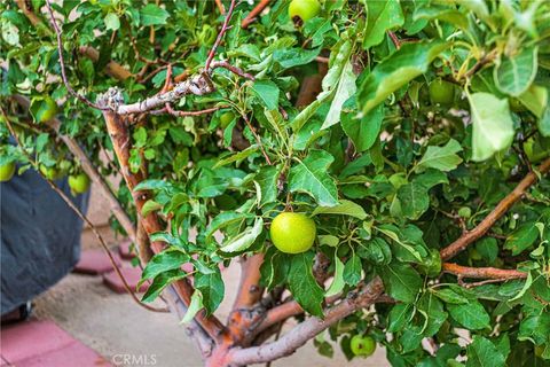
Measure the width of the green apple seen at [292, 232] from the image. 2.4 inches
Longest visible extent of the green leaf seen at [325, 86]? 5.1 inches
Say which is more distant from the camera: the tree branch seen at [143, 196] or the green apple seen at [292, 232]. the tree branch
Now find how far the green apple seen at [292, 232] is from the thick tree branch seen at [482, 272]. 12.9 inches
